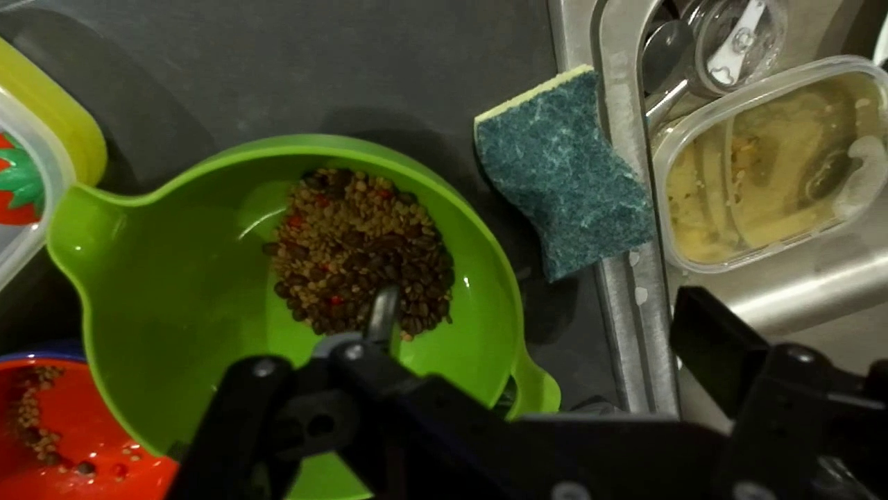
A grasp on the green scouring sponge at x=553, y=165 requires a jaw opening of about 6.1 cm.
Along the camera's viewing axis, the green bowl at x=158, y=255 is 23.6 cm out.
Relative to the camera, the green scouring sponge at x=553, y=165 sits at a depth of 27.3 cm.
